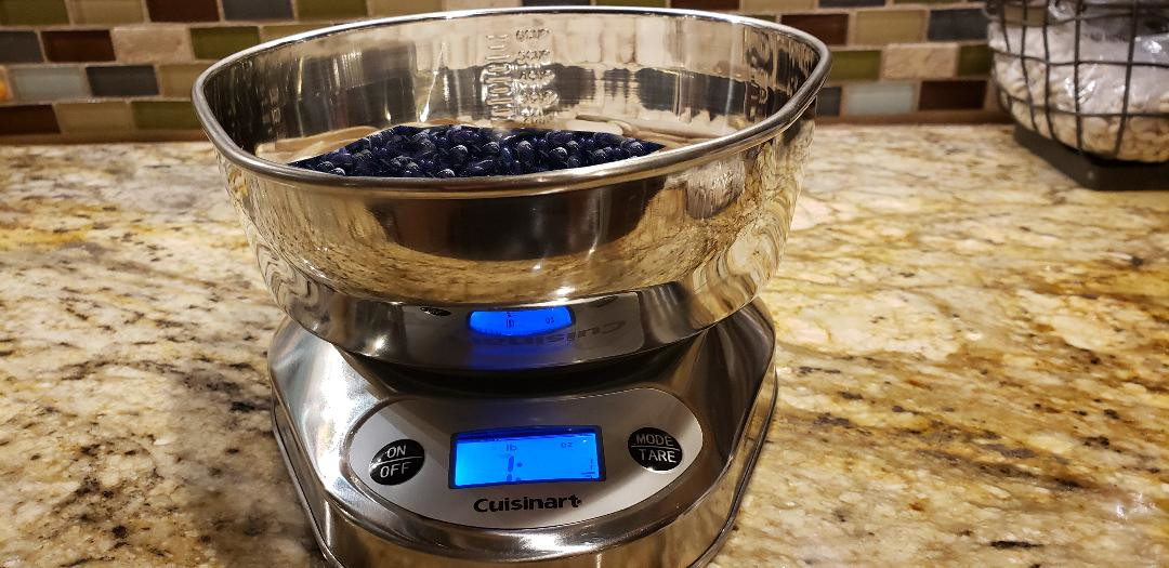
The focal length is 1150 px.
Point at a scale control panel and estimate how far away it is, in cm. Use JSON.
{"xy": [523, 454], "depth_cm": 38.0}
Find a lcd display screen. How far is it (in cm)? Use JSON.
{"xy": [526, 456], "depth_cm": 37.9}
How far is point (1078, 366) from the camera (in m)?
0.50
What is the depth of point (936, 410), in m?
0.47
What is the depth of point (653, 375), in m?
0.41
